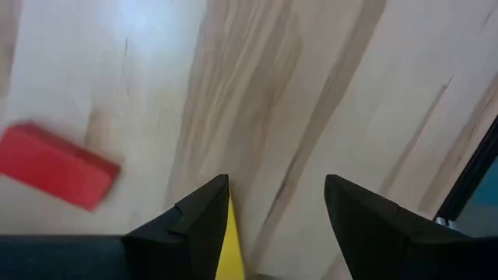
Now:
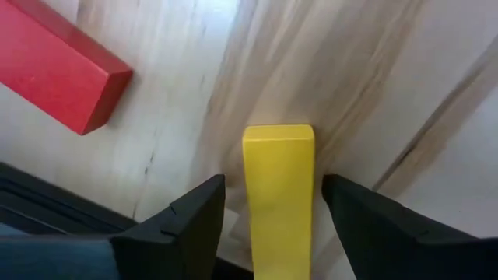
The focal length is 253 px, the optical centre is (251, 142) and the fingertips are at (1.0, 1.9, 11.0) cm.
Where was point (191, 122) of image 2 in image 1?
[158, 190]
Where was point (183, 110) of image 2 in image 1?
[153, 184]
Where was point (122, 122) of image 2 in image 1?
[114, 197]
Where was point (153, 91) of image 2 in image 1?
[133, 177]
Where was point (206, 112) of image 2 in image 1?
[168, 182]
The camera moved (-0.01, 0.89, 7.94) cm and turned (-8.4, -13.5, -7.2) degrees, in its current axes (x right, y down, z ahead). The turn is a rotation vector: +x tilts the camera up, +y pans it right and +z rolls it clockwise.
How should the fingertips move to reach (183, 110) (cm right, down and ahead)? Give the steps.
Match in image 1: (153, 184)
Lens distortion: small
Corrected for the turn = (153, 184) rotated by (8.4, 13.5, 7.2) degrees = (216, 137)
Disparity in x = 216 - 183 = 33 px
Pixels from centre = 216 - 251 = -35 px
Depth = (focal length × move right - pixels from centre × move ahead) / disparity = (253 × (-0.01) - (-35) × 7.94) / 33 = (-2.53 - (-277.9)) / 33 = 275.37 / 33 = 8.3 cm
Right of the camera = (x - centre x) × depth / focal length = (183 - 251) × 8.3 / 253 = -2.2 cm
Down from the camera = (y - centre y) × depth / focal length = (110 - 142) × 8.3 / 253 = -1.0 cm
Offset = (right, down, depth) - fingertips = (-2.2, -1.0, 8.3) - (1.0, 1.9, 11.0) = (-3.2, -2.9, -2.7) cm
Would the fingertips close on that exact spot? no
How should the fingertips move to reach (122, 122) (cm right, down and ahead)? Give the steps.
Match in image 1: (114, 197)
Lens distortion: small
Corrected for the turn = (114, 197) rotated by (8.4, 13.5, 7.2) degrees = (182, 144)
Disparity in x = 182 - 122 = 60 px
Pixels from centre = 182 - 251 = -69 px
Depth = (focal length × move right - pixels from centre × move ahead) / disparity = (253 × (-0.01) - (-69) × 7.94) / 60 = (-2.53 - (-547.86)) / 60 = 545.33 / 60 = 9.1 cm
Right of the camera = (x - centre x) × depth / focal length = (122 - 251) × 9.1 / 253 = -4.6 cm
Down from the camera = (y - centre y) × depth / focal length = (122 - 142) × 9.1 / 253 = -0.7 cm
Offset = (right, down, depth) - fingertips = (-4.6, -0.7, 9.1) - (1.0, 1.9, 11.0) = (-5.6, -2.6, -1.9) cm
Would the fingertips close on that exact spot? no
